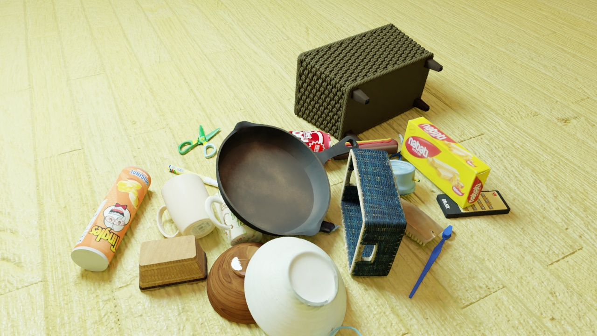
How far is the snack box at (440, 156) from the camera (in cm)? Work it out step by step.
Edge pixels: (405, 132), (481, 191)
True size across the view ≈ 20.0 cm
Size in the image = sqrt((481 - 405)^2 + (191 - 132)^2) = 96 px
Focal length ≈ 430 px
Depth = focal length * true size / size in the image = 430 * 20.0 / 96 = 89.6 cm
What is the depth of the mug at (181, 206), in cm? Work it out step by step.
Edge pixels: (186, 173), (186, 235)
True size across the view ≈ 11.6 cm
Size in the image = 235 - 173 = 62 px
Depth = focal length * true size / size in the image = 430 * 11.6 / 62 = 80.5 cm
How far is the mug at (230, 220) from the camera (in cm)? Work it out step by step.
Edge pixels: (209, 196), (255, 242)
True size across the view ≈ 11.7 cm
Size in the image = sqrt((255 - 209)^2 + (242 - 196)^2) = 65 px
Depth = focal length * true size / size in the image = 430 * 11.7 / 65 = 77.4 cm
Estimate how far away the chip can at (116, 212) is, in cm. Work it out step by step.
Edge pixels: (139, 168), (84, 268)
True size across the view ≈ 21.4 cm
Size in the image = sqrt((139 - 84)^2 + (268 - 168)^2) = 114 px
Depth = focal length * true size / size in the image = 430 * 21.4 / 114 = 80.7 cm
